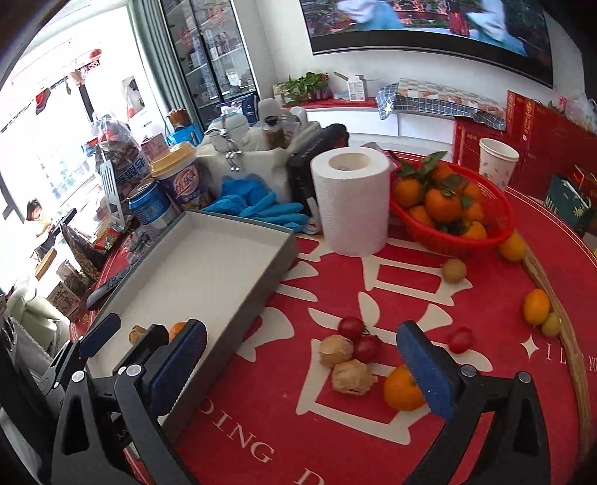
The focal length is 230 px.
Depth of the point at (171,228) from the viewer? 31.3 cm
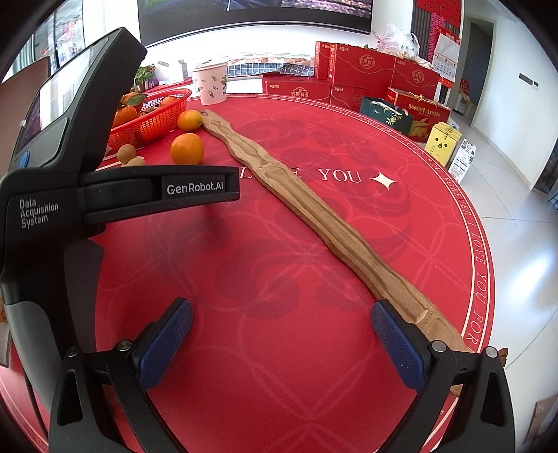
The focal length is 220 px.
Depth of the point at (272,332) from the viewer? 10.6 cm
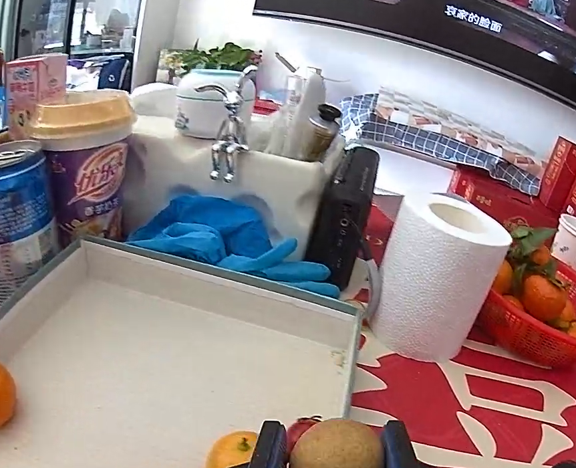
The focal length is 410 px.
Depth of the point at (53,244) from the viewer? 25.1 cm
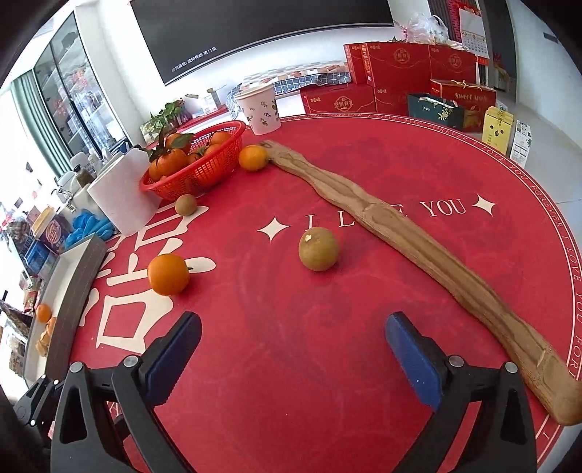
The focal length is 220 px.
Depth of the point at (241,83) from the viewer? 130.7 cm
